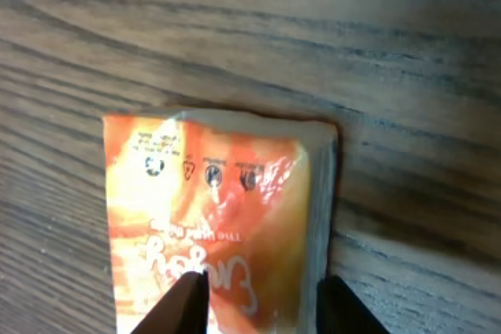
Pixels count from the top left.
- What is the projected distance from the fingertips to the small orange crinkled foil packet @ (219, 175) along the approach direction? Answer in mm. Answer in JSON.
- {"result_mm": 13}
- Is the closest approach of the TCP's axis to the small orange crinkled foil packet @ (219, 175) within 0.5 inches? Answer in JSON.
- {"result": false}
